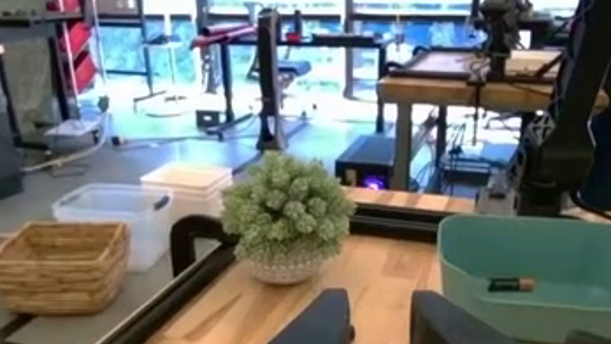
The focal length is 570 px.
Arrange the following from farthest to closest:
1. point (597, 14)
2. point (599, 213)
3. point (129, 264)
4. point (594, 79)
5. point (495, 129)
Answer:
point (495, 129), point (129, 264), point (599, 213), point (594, 79), point (597, 14)

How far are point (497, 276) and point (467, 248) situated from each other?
49 millimetres

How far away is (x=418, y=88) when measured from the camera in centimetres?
200.4

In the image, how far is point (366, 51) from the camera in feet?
15.94

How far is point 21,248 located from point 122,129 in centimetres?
272.7

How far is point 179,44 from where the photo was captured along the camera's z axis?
16.823 feet

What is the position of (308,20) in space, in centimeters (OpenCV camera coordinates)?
(2.9, -125.4, 485.6)

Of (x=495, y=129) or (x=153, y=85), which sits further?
(x=153, y=85)

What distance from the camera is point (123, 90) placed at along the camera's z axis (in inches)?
213.37

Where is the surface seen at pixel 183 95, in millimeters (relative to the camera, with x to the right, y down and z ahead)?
(-1097, -680, 5280)

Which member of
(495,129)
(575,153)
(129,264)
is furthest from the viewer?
(495,129)

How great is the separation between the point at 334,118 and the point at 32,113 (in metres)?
2.44

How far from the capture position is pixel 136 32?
5.18m

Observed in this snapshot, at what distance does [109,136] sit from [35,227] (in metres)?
2.50

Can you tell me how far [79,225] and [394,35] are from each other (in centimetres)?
308.2

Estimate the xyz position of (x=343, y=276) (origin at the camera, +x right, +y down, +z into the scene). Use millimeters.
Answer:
(45, 125, 671)

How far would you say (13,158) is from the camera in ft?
11.53

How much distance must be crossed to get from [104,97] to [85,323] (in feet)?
10.93

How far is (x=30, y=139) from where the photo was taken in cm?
428.1

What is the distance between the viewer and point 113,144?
4.58 meters

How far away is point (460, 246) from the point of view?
2.074 feet

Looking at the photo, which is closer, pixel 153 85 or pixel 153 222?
pixel 153 222

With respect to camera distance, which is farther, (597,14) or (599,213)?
(599,213)
